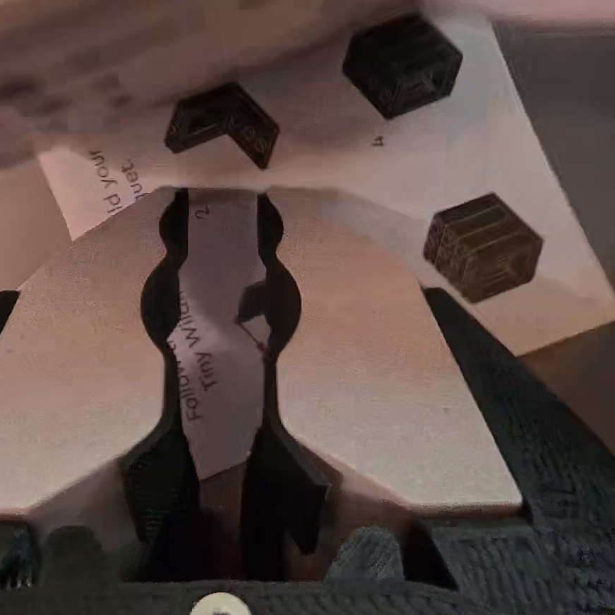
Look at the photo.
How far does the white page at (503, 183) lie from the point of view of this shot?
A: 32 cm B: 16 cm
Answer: B: 16 cm
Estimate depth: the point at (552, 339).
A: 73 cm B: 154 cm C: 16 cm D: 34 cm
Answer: C: 16 cm
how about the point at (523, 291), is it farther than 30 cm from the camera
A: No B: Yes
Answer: A: No
